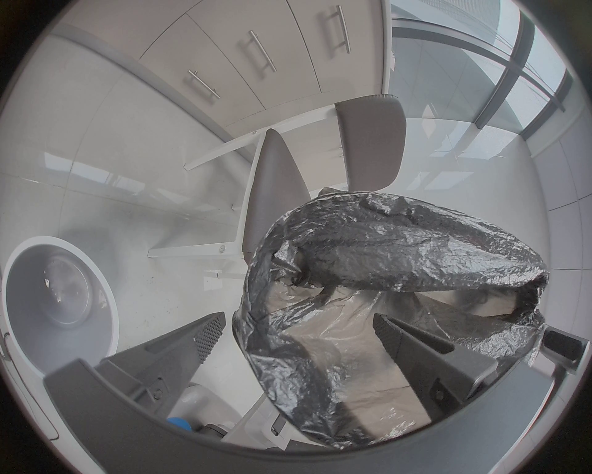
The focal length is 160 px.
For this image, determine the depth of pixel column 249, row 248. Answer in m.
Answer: 0.248 m
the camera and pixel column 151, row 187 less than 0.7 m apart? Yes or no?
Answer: Yes
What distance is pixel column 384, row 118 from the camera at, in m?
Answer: 0.322 m
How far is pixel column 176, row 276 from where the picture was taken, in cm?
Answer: 49.7 cm
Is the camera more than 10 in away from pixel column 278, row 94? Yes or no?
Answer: Yes
